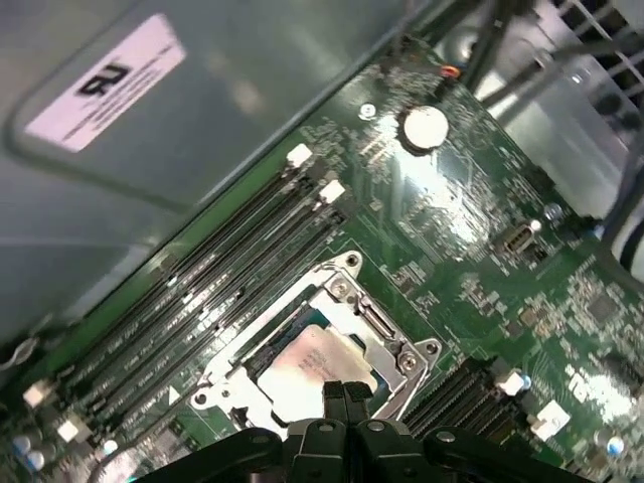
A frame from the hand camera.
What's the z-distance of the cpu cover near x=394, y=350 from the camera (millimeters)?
It's roughly 182 mm from the lens.
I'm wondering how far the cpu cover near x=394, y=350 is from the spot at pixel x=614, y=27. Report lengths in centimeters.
About 17.7 cm, straight-line.
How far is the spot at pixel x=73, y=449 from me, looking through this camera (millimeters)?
The camera is 180 mm from the spot at pixel x=73, y=449.
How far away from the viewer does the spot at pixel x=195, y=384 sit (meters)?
Around 0.182 m.
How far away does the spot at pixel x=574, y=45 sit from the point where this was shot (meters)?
0.199 m from the camera.
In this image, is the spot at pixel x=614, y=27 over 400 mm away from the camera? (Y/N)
N
